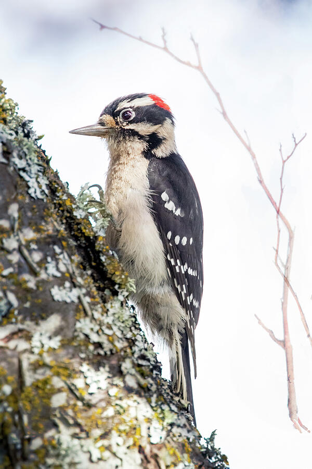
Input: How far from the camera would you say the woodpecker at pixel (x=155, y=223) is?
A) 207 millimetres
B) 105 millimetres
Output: A)
